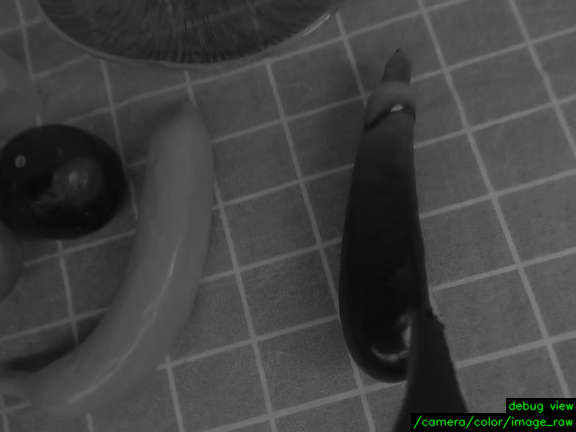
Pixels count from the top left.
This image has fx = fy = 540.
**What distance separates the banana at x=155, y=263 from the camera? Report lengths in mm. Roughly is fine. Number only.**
272

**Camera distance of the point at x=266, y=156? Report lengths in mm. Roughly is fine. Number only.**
314

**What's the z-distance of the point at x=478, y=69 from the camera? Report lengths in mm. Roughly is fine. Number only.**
303

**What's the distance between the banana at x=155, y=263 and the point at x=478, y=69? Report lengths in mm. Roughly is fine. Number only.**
205

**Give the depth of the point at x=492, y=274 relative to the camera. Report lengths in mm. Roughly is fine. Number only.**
276

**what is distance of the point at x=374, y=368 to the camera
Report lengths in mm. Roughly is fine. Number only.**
242

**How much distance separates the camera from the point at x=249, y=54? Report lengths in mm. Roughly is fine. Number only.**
307

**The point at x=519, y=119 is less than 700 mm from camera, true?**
yes

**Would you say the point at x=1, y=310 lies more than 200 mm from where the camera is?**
yes

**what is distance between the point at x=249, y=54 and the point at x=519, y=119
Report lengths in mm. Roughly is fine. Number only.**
153

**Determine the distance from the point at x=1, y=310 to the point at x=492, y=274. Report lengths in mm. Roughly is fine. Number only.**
275

